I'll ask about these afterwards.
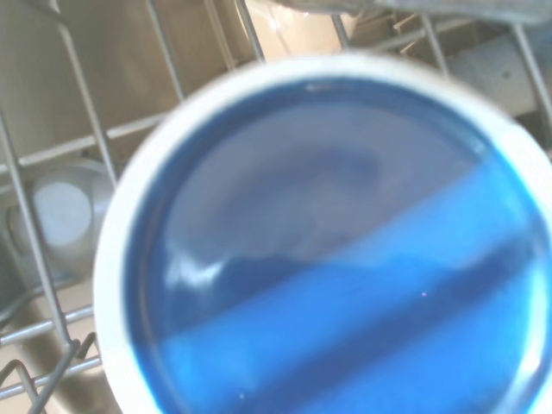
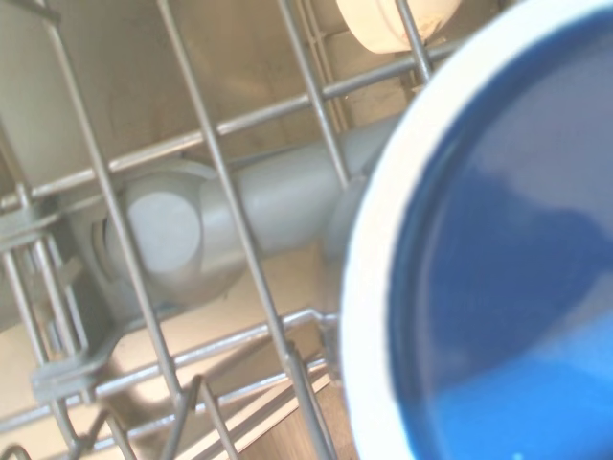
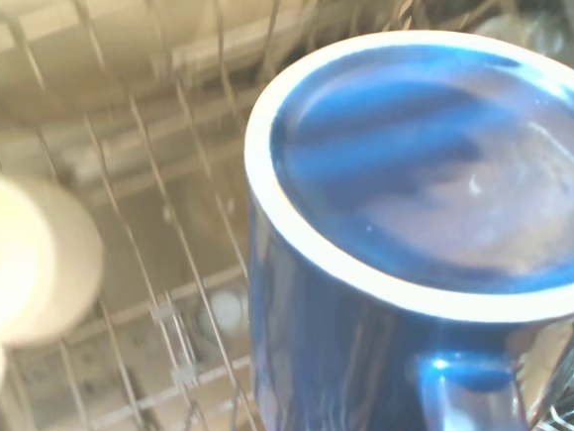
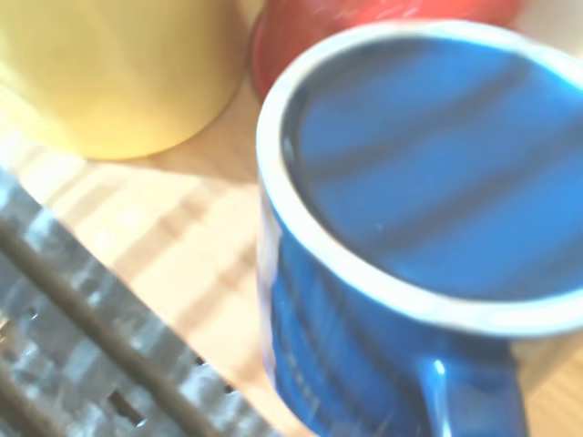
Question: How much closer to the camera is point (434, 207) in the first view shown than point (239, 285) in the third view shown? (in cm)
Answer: 31.6cm

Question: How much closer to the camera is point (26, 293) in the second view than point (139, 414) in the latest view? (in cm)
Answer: 9.3cm

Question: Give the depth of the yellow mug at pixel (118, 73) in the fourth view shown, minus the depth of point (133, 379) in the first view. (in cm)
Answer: 7.2cm

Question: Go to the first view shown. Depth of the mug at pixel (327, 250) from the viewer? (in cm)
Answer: 9.7cm

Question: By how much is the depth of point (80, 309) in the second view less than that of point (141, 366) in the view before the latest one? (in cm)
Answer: 23.4cm

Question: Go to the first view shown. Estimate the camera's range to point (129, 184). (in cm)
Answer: 9.2cm

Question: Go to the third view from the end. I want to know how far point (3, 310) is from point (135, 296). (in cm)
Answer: 3.9cm

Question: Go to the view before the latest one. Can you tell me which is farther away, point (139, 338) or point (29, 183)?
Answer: point (139, 338)

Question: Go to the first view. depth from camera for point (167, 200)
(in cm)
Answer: 9.5cm

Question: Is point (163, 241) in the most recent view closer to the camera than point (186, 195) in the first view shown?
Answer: no

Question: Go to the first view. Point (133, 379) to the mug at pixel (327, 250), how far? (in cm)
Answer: 4.1cm

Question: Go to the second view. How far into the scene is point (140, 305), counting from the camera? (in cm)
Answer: 18.0cm

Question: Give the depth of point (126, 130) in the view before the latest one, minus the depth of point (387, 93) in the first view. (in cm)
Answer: 31.9cm

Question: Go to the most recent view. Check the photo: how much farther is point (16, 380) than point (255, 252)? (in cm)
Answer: 7.5cm

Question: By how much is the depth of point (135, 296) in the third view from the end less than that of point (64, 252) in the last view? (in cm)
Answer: 9.9cm

